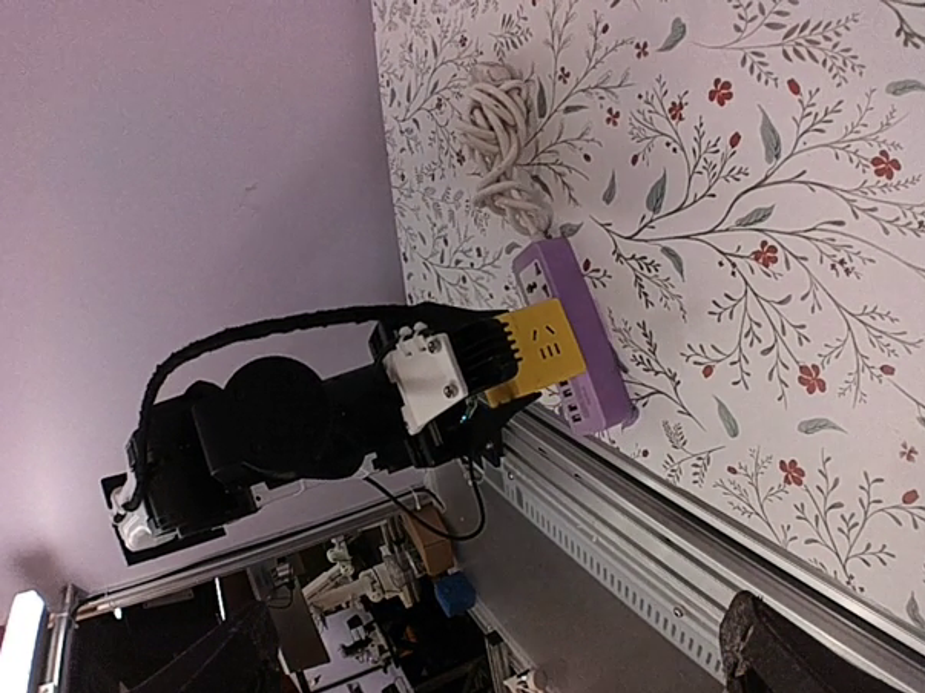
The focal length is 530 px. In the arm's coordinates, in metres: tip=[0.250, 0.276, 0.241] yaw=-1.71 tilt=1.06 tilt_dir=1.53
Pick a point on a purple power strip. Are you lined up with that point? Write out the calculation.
Purple power strip: at (546, 267)
Spot straight below the gripper: (920, 347)
Gap right in the picture ~ -0.270 m
Gap up in the picture ~ -0.043 m (measured parallel to the ground, though from here the point appears above the landing spot)
Picture right, in the arm's axes = (cos(yaw), sin(yaw)) = (cos(-1.71), sin(-1.71)) = (-0.139, -0.990)
Picture up, in the arm's axes = (-sin(yaw), cos(yaw)) = (0.990, -0.139)
Move = gap right * picture right + gap up * picture up = -0.270 * (-0.139, -0.990) + (-0.043) * (0.990, -0.139) = (-0.005, 0.273) m
Goal = tip + move = (0.250, 0.276) + (-0.005, 0.273) = (0.245, 0.549) m
Distance to move = sqrt((-0.005)**2 + 0.273**2) = 0.273 m
Lined up (within 0.02 m)? 0.273 >= 0.02, so no
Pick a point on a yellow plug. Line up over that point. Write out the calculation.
Yellow plug: at (549, 359)
Spot straight below the gripper: (920, 347)
Gap right in the picture ~ -0.216 m
Gap up in the picture ~ -0.091 m
Picture right, in the arm's axes = (cos(yaw), sin(yaw)) = (cos(-1.71), sin(-1.71)) = (-0.139, -0.990)
Picture up, in the arm's axes = (-sin(yaw), cos(yaw)) = (0.990, -0.139)
Move = gap right * picture right + gap up * picture up = -0.216 * (-0.139, -0.990) + (-0.091) * (0.990, -0.139) = (-0.060, 0.226) m
Goal = tip + move = (0.250, 0.276) + (-0.060, 0.226) = (0.190, 0.502) m
Distance to move = sqrt((-0.060)**2 + 0.226**2) = 0.234 m
Lined up before moving (within 0.02 m)? 0.234 >= 0.02, so no
